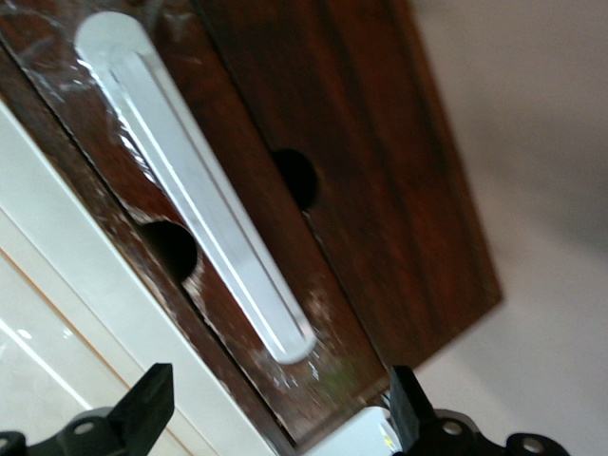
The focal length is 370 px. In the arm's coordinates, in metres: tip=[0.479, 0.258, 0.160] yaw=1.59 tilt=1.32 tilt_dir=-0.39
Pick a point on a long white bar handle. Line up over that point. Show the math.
Long white bar handle: pixel (119, 54)
Where the gripper would land: (558, 160)
Error right in the image ≈ -0.144 m
Error up in the image ≈ 0.040 m
Image right, in the arm's axes = (cos(yaw), sin(yaw)) = (cos(1.59), sin(1.59)) = (-0.019, 1.000)
Image up, in the arm's axes = (-sin(yaw), cos(yaw)) = (-1.000, -0.019)
Move = error right × image right + error up × image up = -0.144 × (-0.019, 1.000) + 0.040 × (-1.000, -0.019) = (-0.037, -0.145) m
New position = tip + move = (0.479, 0.258) + (-0.037, -0.145) = (0.442, 0.113) m
Length of the move = √((-0.037)² + (-0.145)²) = 0.150 m
Lined up to begin with (within 0.02 m)? 0.150 ≥ 0.02, so no
